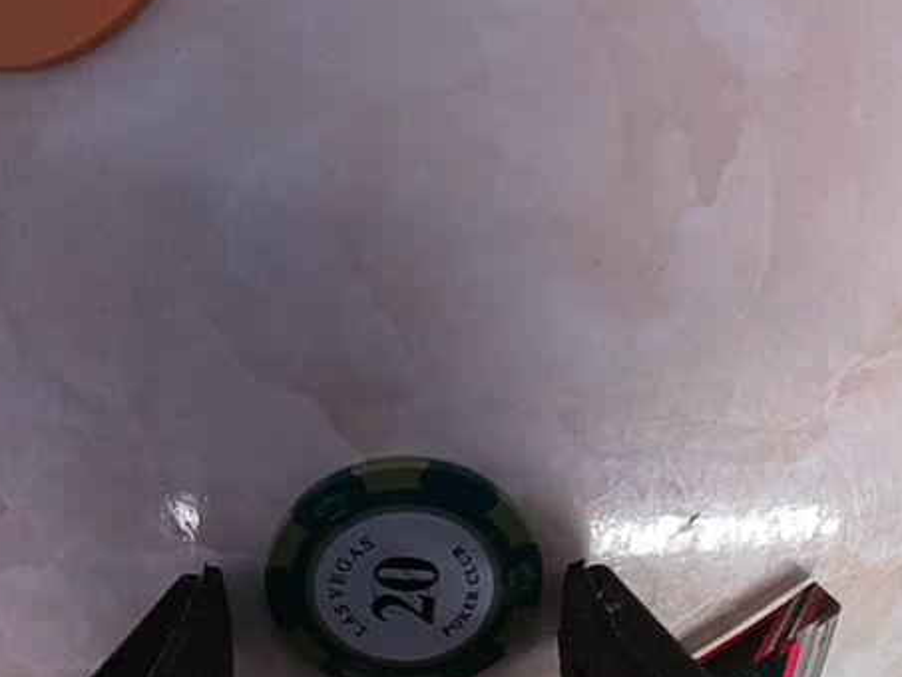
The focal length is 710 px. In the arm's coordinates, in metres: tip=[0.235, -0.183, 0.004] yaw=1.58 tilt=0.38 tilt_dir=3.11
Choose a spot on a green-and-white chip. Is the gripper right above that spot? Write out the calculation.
Green-and-white chip: at (407, 562)
Spot straight below the gripper: (393, 604)
Gap right in the image ~ 0.002 m
Gap up in the image ~ 0.007 m
Image right, in the arm's axes = (cos(yaw), sin(yaw)) = (cos(1.58), sin(1.58)) = (-0.009, 1.000)
Image up, in the arm's axes = (-sin(yaw), cos(yaw)) = (-1.000, -0.009)
Move = gap right * image right + gap up * image up = 0.002 * (-0.009, 1.000) + 0.007 * (-1.000, -0.009) = (-0.007, 0.002) m
Goal = tip + move = (0.235, -0.183) + (-0.007, 0.002) = (0.228, -0.181) m
Length of the move = sqrt((-0.007)**2 + 0.002**2) = 0.007 m
Lined up (within 0.02 m)? 0.007 < 0.02, so yes
